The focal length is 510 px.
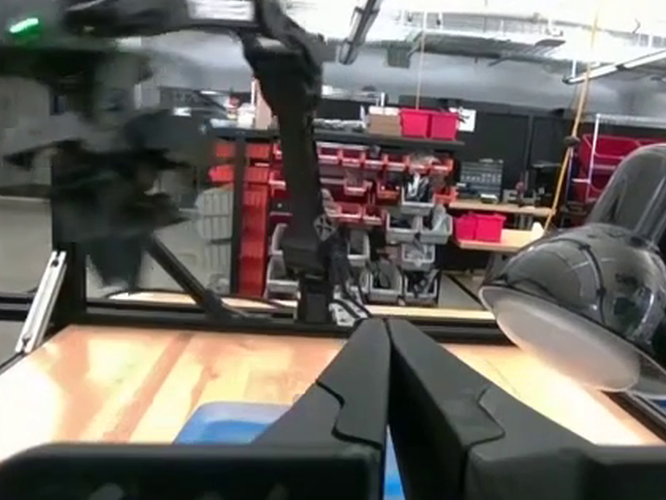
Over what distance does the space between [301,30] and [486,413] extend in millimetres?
609

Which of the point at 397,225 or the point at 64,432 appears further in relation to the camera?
the point at 397,225

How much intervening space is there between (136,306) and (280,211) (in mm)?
1719

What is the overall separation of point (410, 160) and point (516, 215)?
3.916ft

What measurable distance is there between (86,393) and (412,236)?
179.4 centimetres

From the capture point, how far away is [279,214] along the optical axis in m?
2.485

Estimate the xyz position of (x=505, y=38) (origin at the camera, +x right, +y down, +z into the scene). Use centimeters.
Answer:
(145.9, -178.7, 433.8)

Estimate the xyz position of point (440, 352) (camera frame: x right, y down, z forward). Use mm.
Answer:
(18, 17, 86)

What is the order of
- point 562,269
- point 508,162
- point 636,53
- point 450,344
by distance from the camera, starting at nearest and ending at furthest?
point 562,269 → point 450,344 → point 508,162 → point 636,53

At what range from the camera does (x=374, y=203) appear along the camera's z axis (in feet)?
7.467

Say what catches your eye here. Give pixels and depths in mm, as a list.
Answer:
- lamp (598,306): 283 mm

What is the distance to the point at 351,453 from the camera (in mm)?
36

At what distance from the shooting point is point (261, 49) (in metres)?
0.604

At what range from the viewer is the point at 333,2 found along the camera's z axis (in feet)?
13.920

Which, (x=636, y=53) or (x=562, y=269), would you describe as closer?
(x=562, y=269)

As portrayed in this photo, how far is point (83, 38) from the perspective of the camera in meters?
0.382

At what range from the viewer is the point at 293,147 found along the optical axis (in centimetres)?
67.8

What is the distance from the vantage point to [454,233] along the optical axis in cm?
248.3
